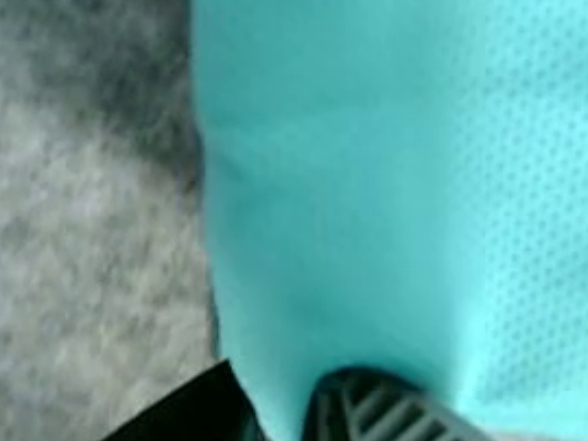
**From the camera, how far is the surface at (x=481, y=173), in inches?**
4.8 in.

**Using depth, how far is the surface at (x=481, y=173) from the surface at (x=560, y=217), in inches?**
I'd say 0.5 in.

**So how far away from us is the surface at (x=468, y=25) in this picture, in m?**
The surface at (x=468, y=25) sits about 0.116 m away.

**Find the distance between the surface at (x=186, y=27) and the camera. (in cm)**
The surface at (x=186, y=27) sits about 11.9 cm away.

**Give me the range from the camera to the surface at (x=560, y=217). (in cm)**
I'd say 12.4 cm.

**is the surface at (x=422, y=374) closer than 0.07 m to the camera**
No

